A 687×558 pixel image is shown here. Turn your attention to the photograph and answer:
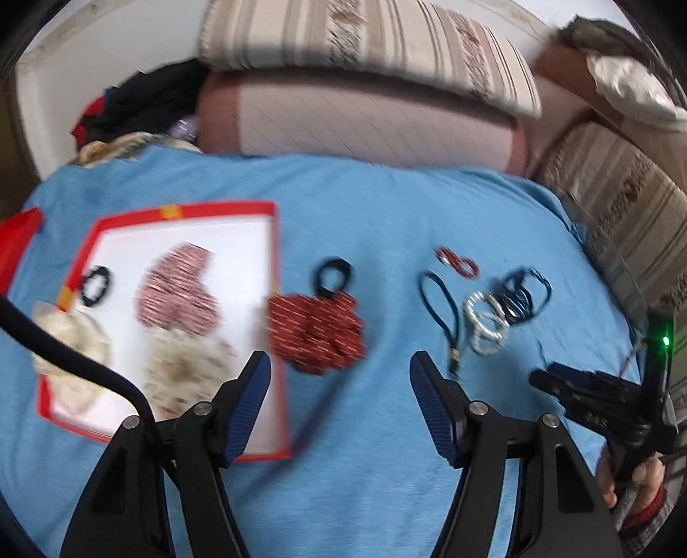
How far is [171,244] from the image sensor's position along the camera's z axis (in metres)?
0.26

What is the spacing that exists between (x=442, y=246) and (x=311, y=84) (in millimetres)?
367

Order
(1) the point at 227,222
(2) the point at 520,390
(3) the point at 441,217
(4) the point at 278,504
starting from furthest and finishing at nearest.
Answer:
(3) the point at 441,217 → (1) the point at 227,222 → (2) the point at 520,390 → (4) the point at 278,504

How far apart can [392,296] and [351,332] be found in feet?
0.21

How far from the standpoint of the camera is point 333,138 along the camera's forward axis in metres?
0.45

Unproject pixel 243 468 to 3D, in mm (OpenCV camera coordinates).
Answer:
(-76, 139, 160)

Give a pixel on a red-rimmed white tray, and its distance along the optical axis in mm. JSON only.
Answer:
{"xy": [266, 257], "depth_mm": 271}

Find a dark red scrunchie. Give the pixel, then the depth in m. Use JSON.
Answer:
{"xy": [318, 333], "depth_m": 0.210}

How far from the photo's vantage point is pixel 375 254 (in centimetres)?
30.2

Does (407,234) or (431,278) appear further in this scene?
(407,234)

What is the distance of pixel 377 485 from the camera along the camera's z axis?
0.17 meters

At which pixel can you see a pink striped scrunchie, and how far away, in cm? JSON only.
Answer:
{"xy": [178, 289], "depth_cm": 20.2}

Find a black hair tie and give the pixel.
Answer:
[95,285]

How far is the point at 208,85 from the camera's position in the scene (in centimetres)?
36.6

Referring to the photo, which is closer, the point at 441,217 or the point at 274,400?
the point at 274,400

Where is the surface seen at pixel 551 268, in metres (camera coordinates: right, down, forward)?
(0.369, -0.037, 0.358)

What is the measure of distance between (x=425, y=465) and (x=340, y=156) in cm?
51.3

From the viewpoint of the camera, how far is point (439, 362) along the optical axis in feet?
0.80

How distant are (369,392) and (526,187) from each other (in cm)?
61.6

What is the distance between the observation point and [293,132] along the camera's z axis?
16.83 inches

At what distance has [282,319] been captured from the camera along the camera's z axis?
187mm
